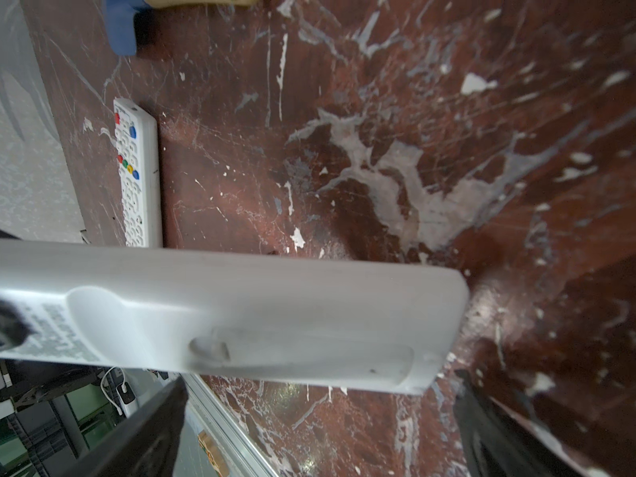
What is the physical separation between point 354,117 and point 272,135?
48 mm

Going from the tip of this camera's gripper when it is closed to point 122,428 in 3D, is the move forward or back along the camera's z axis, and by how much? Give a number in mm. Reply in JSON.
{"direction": "back", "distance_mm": 23}

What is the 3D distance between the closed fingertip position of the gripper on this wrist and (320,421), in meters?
0.100

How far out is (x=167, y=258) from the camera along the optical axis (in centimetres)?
8.0

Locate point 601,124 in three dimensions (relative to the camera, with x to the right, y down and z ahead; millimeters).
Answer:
(67, -25, 64)

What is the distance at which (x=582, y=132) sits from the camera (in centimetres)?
6.6

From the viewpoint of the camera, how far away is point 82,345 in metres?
0.087

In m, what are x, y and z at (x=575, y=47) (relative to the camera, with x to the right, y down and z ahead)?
(0.060, -0.042, 0.064)

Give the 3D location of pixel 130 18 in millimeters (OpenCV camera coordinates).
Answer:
(-119, -131, 171)

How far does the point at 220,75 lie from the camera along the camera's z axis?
0.489 feet

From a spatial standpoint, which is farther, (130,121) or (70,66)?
(70,66)

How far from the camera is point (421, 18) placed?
82 mm

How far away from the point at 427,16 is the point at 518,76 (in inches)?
1.23

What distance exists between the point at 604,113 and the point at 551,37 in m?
0.021

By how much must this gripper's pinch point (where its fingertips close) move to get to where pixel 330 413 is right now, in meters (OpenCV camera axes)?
(0.009, 0.050, 0.070)

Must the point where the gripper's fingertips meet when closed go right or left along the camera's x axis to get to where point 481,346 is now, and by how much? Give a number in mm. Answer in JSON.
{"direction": "right", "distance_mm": 60}

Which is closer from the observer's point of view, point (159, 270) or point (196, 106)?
point (159, 270)

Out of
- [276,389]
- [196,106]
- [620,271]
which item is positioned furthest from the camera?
[276,389]

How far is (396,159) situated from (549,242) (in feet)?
0.167

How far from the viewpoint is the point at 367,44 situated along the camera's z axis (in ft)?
0.308

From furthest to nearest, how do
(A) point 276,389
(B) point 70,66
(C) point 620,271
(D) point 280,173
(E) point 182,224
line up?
(B) point 70,66
(E) point 182,224
(A) point 276,389
(D) point 280,173
(C) point 620,271

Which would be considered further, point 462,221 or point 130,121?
point 130,121

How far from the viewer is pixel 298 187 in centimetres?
13.3

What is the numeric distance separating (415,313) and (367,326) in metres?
0.014

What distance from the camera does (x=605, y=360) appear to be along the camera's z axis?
2.92 inches

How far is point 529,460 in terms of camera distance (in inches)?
2.36

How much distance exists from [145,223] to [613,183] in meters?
0.286
